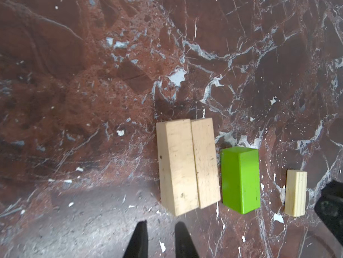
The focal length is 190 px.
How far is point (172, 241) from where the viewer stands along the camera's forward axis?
195 mm

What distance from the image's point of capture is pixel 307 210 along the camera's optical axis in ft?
1.07

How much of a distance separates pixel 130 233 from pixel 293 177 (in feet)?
0.80

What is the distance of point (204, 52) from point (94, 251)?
0.677 feet

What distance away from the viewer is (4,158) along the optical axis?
12.6 centimetres

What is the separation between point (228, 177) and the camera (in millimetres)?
214

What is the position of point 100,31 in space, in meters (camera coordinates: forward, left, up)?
(0.154, 0.060, 0.075)

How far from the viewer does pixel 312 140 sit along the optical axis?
32.9 cm

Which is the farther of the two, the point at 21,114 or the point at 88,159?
the point at 88,159

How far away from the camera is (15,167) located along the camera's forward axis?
0.423 ft

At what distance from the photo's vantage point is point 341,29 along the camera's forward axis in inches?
14.70

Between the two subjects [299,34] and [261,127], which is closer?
[261,127]

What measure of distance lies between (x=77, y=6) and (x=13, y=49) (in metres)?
0.06

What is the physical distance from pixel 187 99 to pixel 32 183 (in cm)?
14.9

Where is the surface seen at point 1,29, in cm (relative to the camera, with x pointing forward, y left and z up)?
(12.3, 11.5, 6.2)

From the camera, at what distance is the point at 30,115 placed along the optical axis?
132 mm

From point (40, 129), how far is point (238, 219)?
0.23 meters

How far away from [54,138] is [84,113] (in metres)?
0.03

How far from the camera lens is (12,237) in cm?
12.9

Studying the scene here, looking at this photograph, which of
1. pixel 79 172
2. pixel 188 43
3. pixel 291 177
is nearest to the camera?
pixel 79 172

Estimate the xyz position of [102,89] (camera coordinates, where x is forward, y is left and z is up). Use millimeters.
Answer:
(157, 58, 31)

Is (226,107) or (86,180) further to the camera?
(226,107)

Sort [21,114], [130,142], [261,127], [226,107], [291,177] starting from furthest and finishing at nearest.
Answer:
[291,177] → [261,127] → [226,107] → [130,142] → [21,114]
